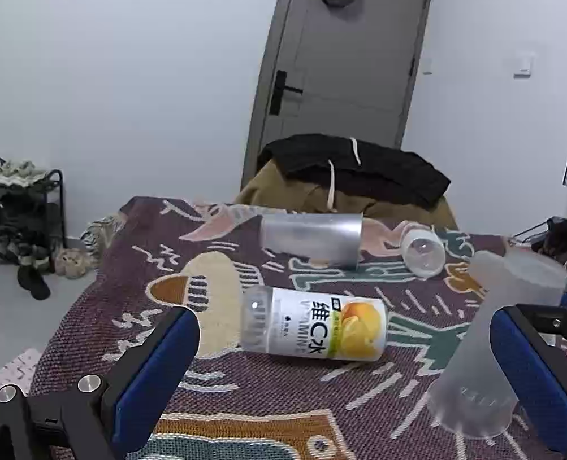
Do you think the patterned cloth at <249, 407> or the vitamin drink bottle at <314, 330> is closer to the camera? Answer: the patterned cloth
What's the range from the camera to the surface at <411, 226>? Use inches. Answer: 22.5 inches
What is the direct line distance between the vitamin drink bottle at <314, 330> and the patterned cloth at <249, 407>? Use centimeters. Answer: 8.7 centimeters
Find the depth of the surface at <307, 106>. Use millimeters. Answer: 1769 millimeters
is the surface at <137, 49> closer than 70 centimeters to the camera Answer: nope
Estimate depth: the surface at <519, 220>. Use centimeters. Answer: 107.5 centimeters
